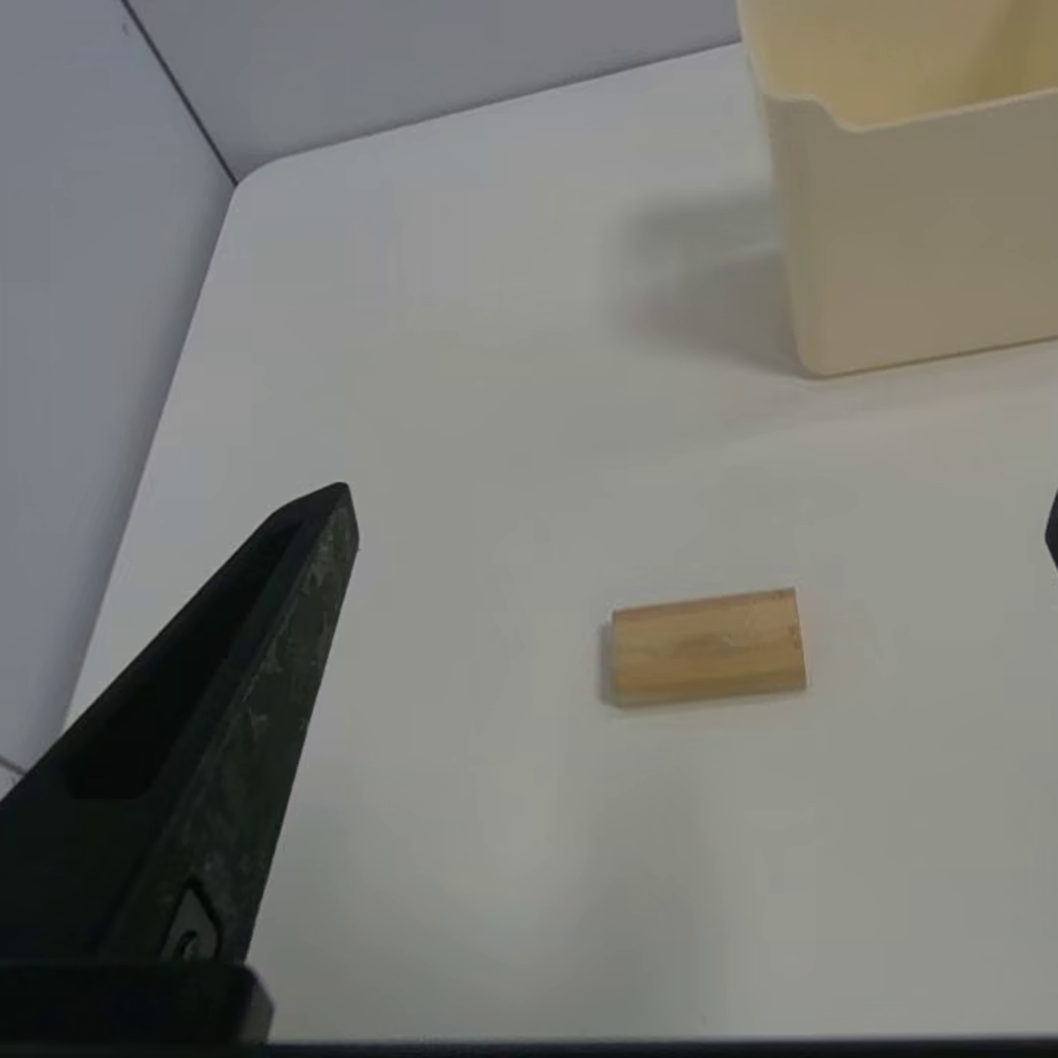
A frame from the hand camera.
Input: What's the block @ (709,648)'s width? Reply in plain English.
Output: The real-world width of the block @ (709,648) is close to 3.2 cm.
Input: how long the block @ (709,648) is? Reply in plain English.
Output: Taking its longest dimension, the block @ (709,648) measures about 6.2 cm.
